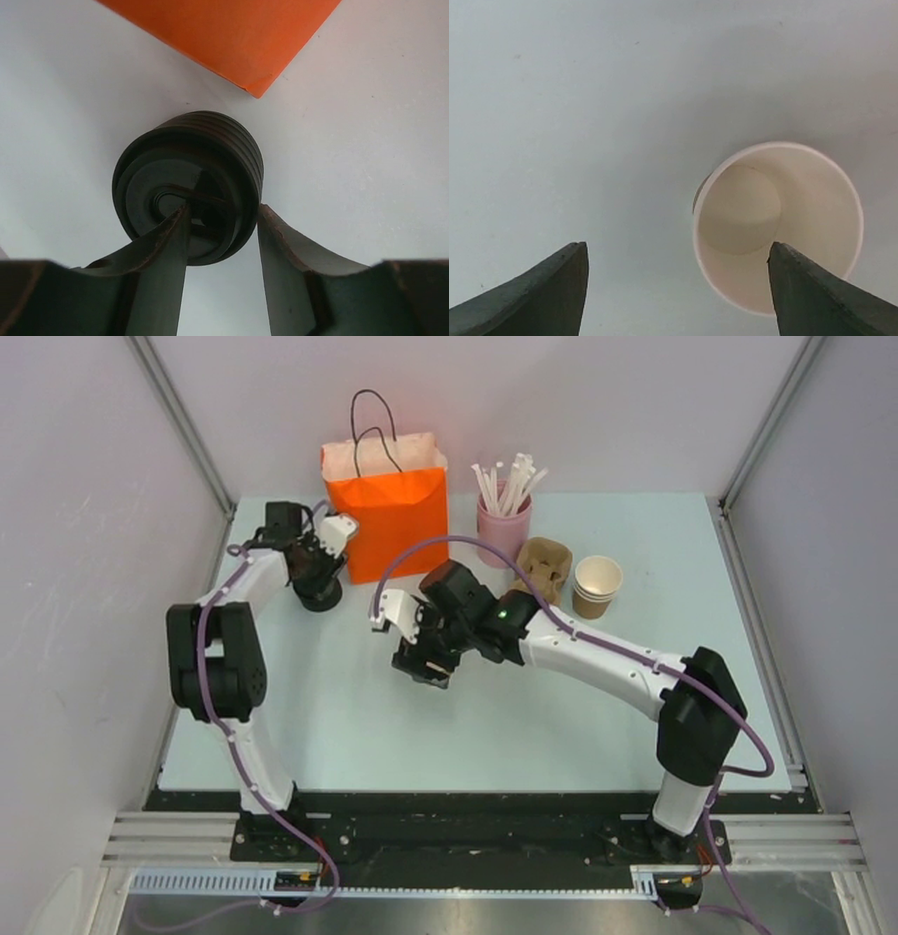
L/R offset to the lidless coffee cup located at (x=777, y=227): 6.9 cm right
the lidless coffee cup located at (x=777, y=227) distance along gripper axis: 9.8 cm
